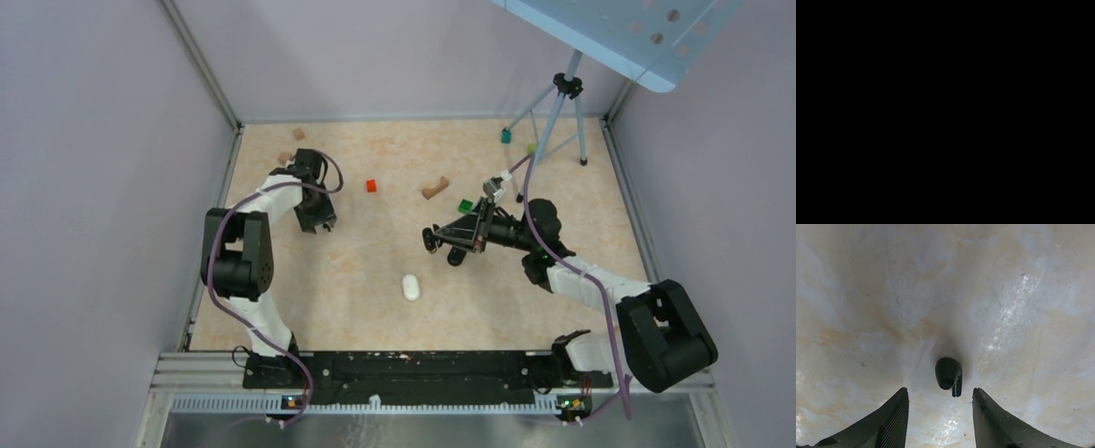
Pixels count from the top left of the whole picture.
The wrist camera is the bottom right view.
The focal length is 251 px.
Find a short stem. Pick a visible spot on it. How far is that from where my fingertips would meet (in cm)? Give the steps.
Where the fingertips would meet: pixel (940, 394), depth ~ 14.9 cm
Short stem: pixel (947, 373), depth ~ 14.2 cm
Forward = object depth - fingertip depth = 14.2 - 14.9 = -0.7 cm
Right of the fingertips ~ 0.4 cm
Down from the fingertips ~ -1.3 cm
Distance = sqrt(forward**2 + right**2 + down**2) = sqrt((-0.7)**2 + 0.4**2 + (-1.3)**2) = 1.5 cm
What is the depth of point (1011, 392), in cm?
16.7
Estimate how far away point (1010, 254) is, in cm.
11.9
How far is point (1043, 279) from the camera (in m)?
0.126
